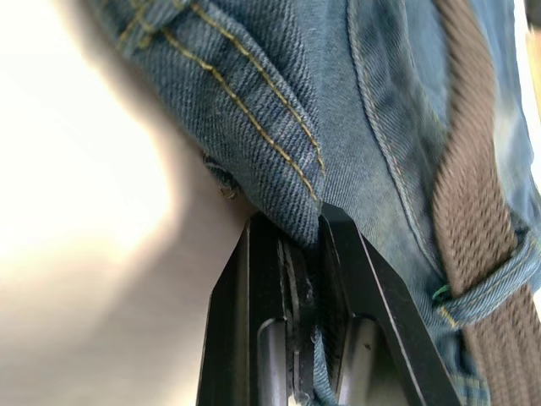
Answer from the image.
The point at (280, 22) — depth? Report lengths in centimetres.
6.7
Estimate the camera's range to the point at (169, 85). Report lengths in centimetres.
6.8
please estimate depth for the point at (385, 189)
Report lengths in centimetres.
12.3
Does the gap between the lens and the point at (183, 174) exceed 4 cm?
Yes.
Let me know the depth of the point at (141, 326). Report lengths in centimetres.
7.8
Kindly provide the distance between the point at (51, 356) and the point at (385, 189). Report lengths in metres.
0.112
